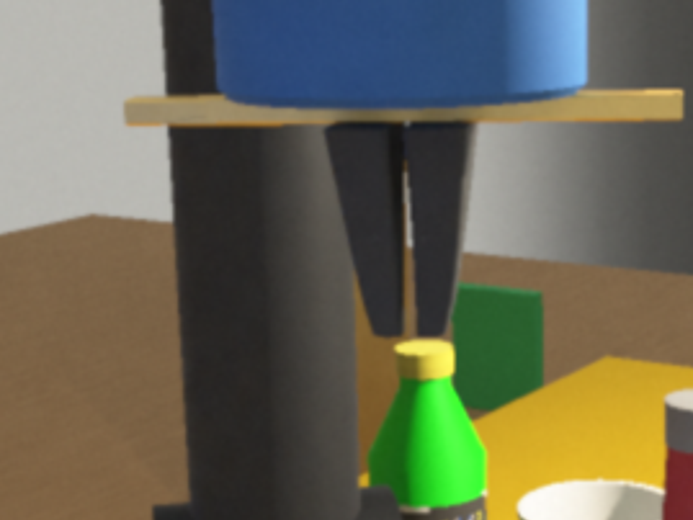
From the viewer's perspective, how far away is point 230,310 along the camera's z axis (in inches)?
29.03

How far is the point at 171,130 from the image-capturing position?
2.433 feet

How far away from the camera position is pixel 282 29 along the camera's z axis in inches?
14.74

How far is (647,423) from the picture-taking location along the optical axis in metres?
1.425
